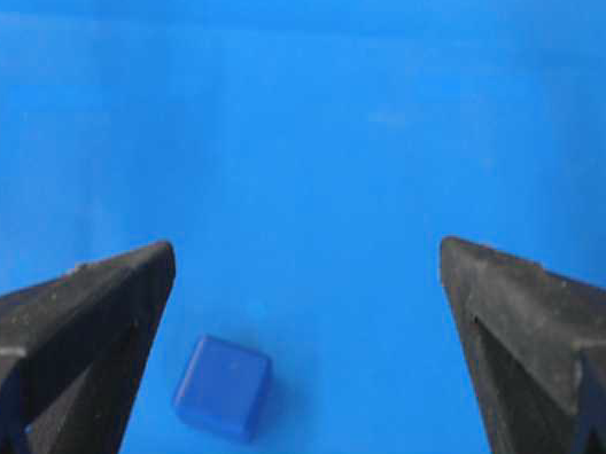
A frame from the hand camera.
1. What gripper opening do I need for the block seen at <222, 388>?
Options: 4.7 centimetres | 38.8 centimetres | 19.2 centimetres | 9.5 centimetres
4.7 centimetres
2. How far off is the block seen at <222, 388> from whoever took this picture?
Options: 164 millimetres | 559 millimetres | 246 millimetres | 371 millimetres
371 millimetres
